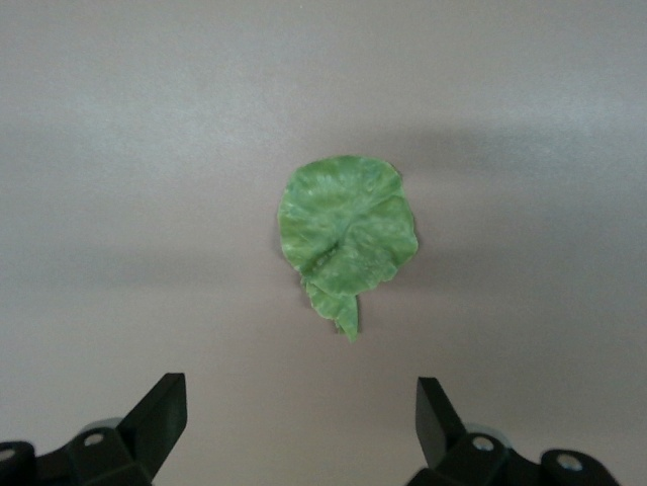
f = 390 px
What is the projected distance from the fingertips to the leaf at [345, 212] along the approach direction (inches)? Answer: 5.8 inches
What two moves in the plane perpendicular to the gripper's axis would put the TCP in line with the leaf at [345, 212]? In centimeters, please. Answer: right by 2.4 centimeters / up by 7.7 centimeters
